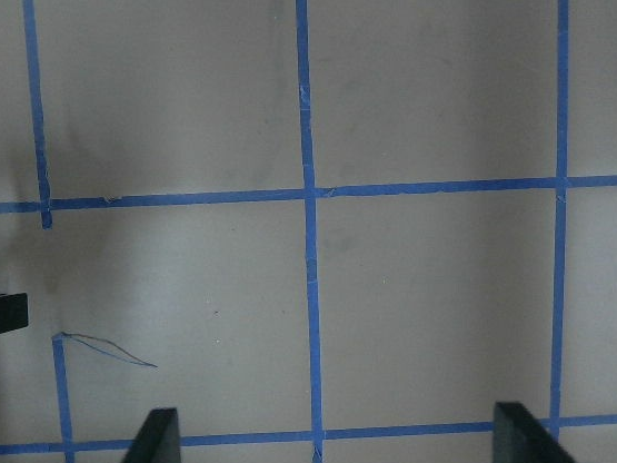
camera to the point at (441,316) distance pls
A rough figure will do. Answer in a sentence.
Looking through the camera, the point at (441,316) is about 0.50 metres away.
Compute the depth of the point at (608,90) in camera coordinates. A rough figure will do. Answer in a sentence.
From the viewpoint of this photo, the point at (608,90) is 0.48 metres away.
Camera-to-point at (521,352) range? A rough figure will do. Answer in a sentence.
The z-distance from the camera to the point at (521,352) is 0.51 metres.
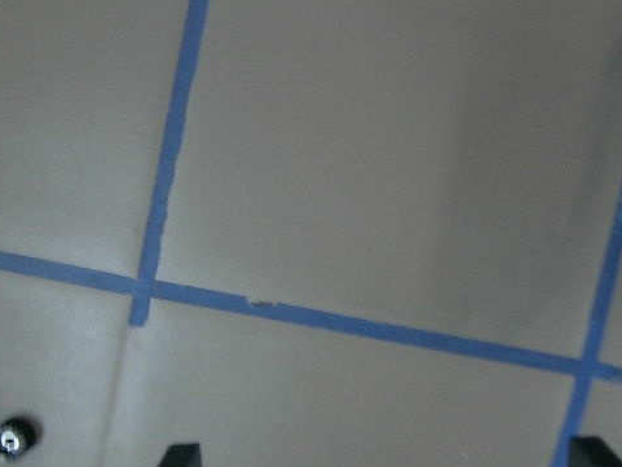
camera to the point at (80,123) distance pls
A rough figure will do. Answer in a sentence.
Looking through the camera, the point at (80,123) is about 0.31 metres away.
Compute the depth of the point at (486,453) in camera coordinates. A rough figure will do. Answer in a sentence.
From the viewpoint of this photo, the point at (486,453) is 0.33 metres away.
Camera-to-point at (339,361) range? A rough figure will do. Answer in a sentence.
The z-distance from the camera to the point at (339,361) is 0.33 metres.
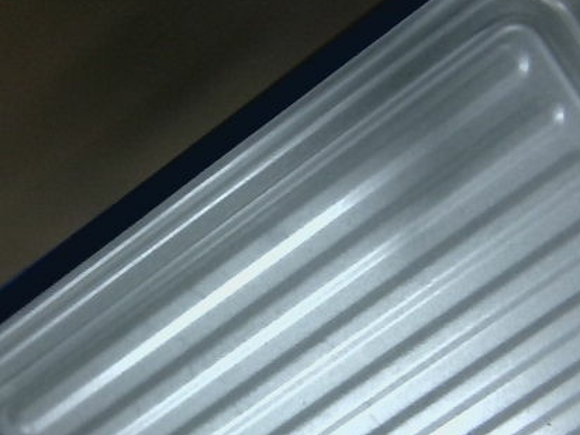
camera to the point at (484,142) distance pls
A rough figure will do. Answer in a sentence.
Looking through the camera, the point at (484,142) is about 0.20 metres away.
Compute the depth of the point at (151,114) in camera coordinates. A rough figure will do. Answer in a sentence.
From the viewpoint of this photo, the point at (151,114) is 0.21 metres away.
Camera-to-point at (562,114) range? A rough figure will do. Answer in a sentence.
The z-distance from the camera to the point at (562,114) is 0.20 metres.
